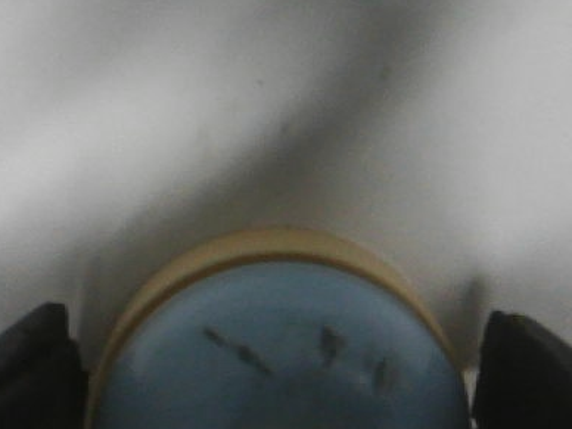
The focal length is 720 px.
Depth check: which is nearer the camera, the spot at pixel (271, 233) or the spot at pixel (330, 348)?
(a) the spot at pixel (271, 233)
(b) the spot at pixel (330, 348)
b
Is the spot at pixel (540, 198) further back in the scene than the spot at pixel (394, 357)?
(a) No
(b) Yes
b
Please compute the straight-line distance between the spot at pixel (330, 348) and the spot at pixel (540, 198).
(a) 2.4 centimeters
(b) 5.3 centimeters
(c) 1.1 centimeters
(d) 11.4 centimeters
b
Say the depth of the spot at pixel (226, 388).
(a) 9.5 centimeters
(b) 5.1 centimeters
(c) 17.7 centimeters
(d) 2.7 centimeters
a
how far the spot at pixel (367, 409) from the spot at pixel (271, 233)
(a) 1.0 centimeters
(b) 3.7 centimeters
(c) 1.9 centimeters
b
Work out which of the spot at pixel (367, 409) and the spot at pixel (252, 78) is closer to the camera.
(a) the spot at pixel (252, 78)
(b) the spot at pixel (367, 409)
b
